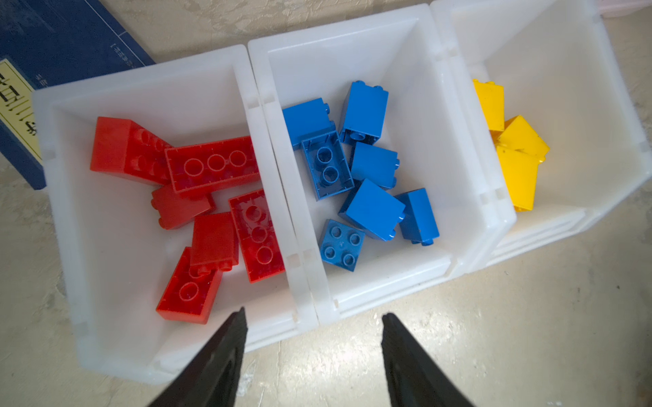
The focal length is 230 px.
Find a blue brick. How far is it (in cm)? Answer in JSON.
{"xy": [419, 231], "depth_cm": 17.9}
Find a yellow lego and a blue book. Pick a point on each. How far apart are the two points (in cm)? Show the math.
Yellow lego: at (519, 137), depth: about 19.2 cm
Blue book: at (64, 41), depth: about 19.1 cm
Offset across the image: about 39.0 cm
Depth offset = 19.2 - 19.1 = 0.1 cm
Distance = sqrt(offset across the image^2 + depth offset^2) = sqrt(39.0^2 + 0.1^2) = 39.0 cm
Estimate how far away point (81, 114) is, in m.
0.133
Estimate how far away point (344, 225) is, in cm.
18.5
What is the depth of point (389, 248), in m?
0.205
